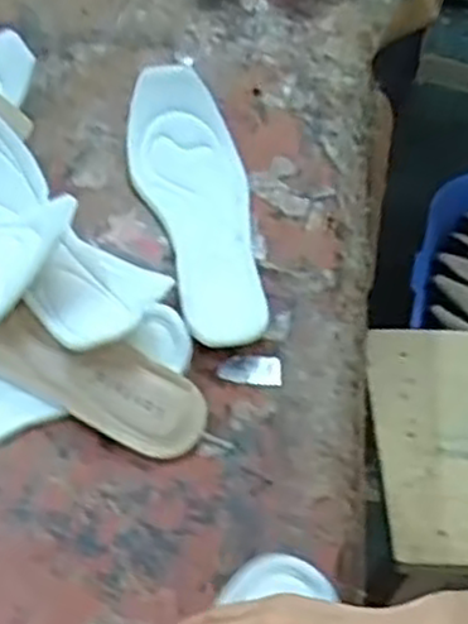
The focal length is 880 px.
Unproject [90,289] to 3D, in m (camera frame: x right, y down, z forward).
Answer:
(-0.088, -0.013, 0.541)

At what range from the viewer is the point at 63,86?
2.340 ft

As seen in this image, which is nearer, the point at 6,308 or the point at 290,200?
the point at 6,308

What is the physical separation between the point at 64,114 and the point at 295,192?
0.609 ft

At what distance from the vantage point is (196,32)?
2.533ft

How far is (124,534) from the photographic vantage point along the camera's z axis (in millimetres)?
478

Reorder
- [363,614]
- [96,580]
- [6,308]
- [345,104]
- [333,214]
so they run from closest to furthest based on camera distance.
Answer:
[363,614] < [96,580] < [6,308] < [333,214] < [345,104]

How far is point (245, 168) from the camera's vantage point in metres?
0.68

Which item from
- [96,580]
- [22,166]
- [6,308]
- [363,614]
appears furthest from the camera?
[22,166]

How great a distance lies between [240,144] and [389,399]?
0.27m

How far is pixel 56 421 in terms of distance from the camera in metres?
0.51

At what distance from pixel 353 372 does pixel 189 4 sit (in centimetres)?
38.1

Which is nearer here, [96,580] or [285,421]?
[96,580]

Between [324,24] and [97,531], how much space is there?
1.627ft

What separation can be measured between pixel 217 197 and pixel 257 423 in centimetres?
18.6

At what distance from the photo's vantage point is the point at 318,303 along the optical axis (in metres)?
0.60

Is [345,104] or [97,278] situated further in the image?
[345,104]

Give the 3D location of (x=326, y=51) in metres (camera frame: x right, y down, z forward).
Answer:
(0.073, -0.210, 0.772)

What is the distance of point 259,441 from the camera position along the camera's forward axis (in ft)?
1.73

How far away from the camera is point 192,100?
67.8 centimetres

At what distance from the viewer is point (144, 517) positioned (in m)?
0.49

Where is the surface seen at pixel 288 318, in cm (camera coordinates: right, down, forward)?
(3.5, 0.6, 58.8)

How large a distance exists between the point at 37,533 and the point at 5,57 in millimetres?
384
